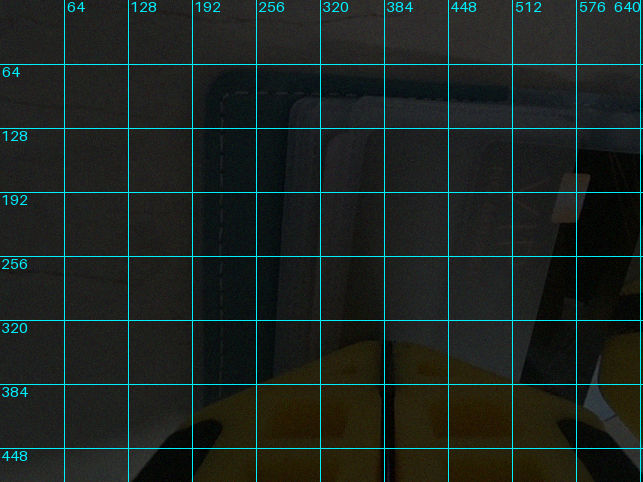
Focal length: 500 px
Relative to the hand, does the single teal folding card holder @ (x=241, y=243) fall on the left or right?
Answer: Pretty sure it's left.
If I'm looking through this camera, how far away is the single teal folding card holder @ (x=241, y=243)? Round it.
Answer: Approximately 0.08 m.
